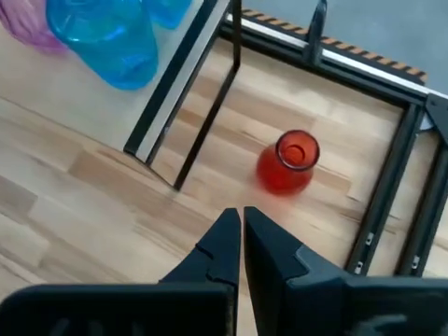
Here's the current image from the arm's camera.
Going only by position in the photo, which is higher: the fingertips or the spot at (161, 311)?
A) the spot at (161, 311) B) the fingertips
B
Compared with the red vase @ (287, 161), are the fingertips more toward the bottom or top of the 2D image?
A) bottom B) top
A
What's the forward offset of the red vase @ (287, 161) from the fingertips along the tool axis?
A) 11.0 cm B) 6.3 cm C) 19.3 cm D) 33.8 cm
C
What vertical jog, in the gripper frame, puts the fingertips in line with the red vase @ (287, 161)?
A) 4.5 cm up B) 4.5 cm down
B
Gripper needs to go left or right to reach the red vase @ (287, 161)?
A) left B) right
B
